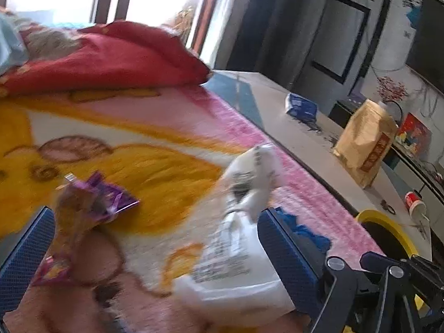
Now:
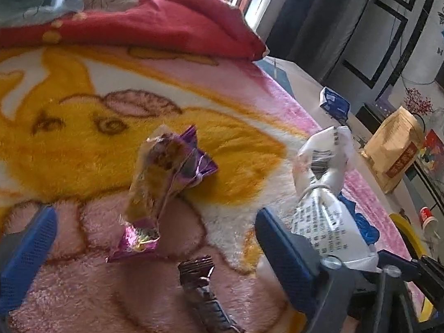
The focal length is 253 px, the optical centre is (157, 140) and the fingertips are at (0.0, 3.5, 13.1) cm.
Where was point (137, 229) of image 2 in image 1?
[55, 260]
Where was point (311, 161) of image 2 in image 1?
[232, 185]
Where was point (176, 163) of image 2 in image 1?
[85, 204]
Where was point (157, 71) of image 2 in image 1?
[93, 113]
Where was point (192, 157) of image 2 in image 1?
[101, 198]
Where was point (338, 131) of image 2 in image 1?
[261, 150]
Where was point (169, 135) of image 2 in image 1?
[74, 182]
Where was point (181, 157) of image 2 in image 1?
[89, 199]
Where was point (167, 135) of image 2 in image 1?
[73, 182]
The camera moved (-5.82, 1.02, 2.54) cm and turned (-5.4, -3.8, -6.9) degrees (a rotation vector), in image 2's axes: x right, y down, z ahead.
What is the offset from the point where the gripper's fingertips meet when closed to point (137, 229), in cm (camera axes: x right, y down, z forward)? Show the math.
In image 1: (55, 260)
Lens distortion: too large to triangulate
Depth by eye ≈ 13.1 cm
Right of the camera ≈ -1.1 cm
Down from the camera ≈ 4.8 cm
Offset = (right, down, depth) − fingertips = (-1.1, 4.8, 13.1) − (0.0, 3.5, 13.1) = (-1.1, 1.3, 0.0) cm
Between the fingers? maybe
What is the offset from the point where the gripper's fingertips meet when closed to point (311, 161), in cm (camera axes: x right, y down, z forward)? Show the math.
In image 1: (232, 185)
Lens distortion: too large to triangulate
Depth by eye ≈ 19.4 cm
Right of the camera ≈ 13.7 cm
Down from the camera ≈ 1.8 cm
Offset = (right, down, depth) − fingertips = (13.7, 1.8, 19.4) − (0.0, 3.5, 13.1) = (13.7, -1.7, 6.3) cm
Between the fingers? no
